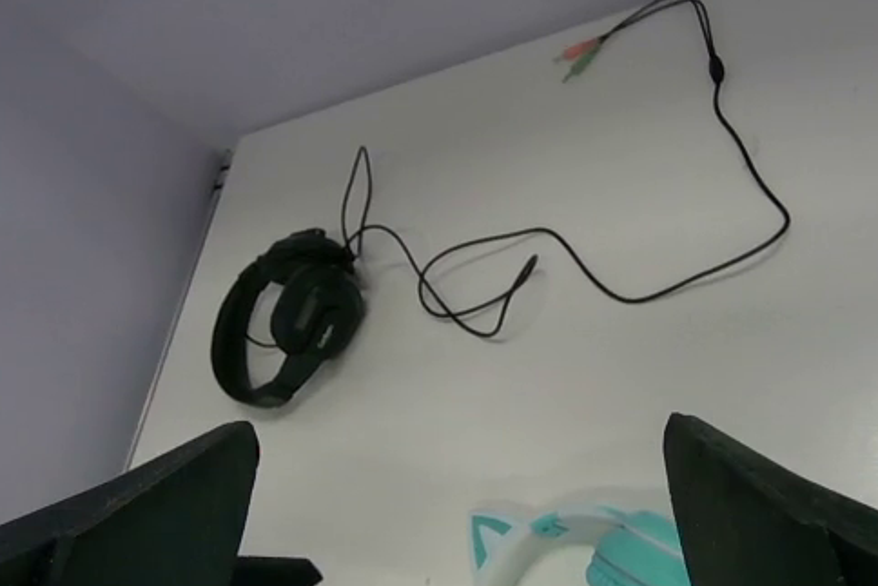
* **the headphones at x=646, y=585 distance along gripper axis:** 0.056 metres
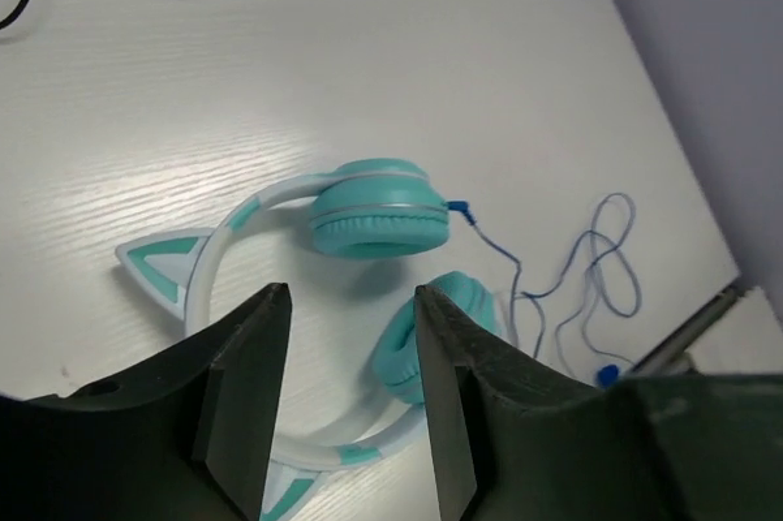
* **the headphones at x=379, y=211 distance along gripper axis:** 0.113 metres
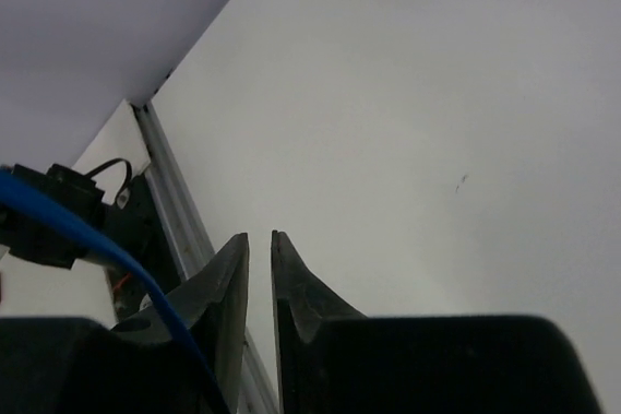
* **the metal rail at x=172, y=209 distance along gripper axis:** 0.202 metres
